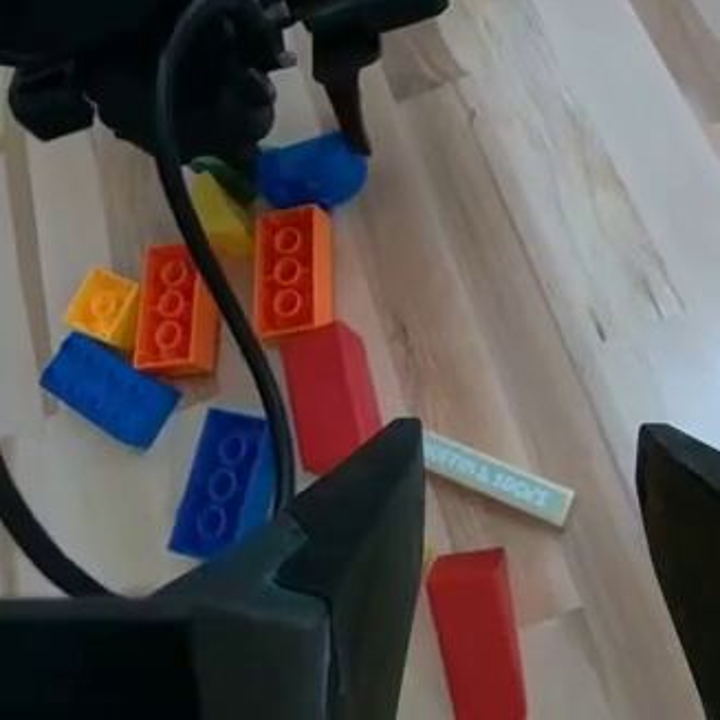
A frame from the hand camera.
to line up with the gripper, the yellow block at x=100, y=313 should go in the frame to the right.
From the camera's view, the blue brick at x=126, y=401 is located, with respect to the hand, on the left.
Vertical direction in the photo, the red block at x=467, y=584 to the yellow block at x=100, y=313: up.
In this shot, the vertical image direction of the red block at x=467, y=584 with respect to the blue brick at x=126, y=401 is down.
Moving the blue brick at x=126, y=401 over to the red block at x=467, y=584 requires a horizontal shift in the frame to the right.
